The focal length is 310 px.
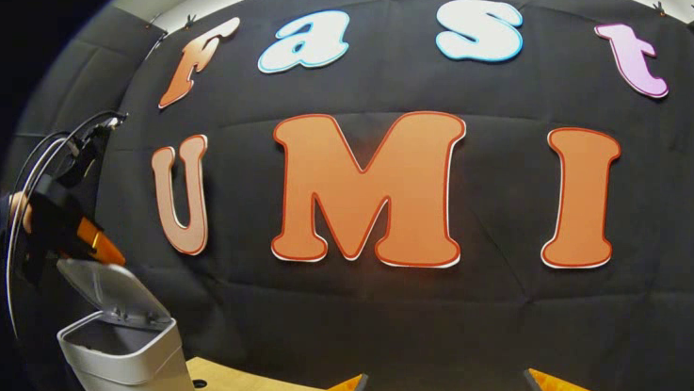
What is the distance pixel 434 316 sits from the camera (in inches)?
18.89

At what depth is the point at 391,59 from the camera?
0.545 meters

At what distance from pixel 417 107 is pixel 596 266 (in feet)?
1.548

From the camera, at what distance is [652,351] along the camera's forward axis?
315 mm

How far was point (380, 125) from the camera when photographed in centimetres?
52.5

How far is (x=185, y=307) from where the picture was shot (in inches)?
26.04

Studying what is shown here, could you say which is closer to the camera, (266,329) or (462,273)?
(462,273)

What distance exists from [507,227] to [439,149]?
19.2cm

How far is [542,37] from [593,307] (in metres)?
0.654

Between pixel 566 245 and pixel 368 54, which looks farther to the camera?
pixel 368 54

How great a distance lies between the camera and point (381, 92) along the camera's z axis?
53.7cm

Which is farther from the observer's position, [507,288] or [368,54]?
[368,54]

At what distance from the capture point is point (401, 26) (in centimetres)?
55.5

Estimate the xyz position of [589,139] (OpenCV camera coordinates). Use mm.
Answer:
(428, -141, 414)

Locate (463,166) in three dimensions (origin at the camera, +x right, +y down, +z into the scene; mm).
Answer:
(192, -60, 477)

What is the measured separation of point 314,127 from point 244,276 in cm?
36.6

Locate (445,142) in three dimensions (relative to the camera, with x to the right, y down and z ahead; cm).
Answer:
(16.2, -10.5, 48.6)

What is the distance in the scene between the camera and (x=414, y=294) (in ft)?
1.609

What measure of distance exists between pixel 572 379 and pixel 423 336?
365 mm

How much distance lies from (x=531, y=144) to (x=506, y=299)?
0.321 metres

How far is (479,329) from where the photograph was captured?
0.455m
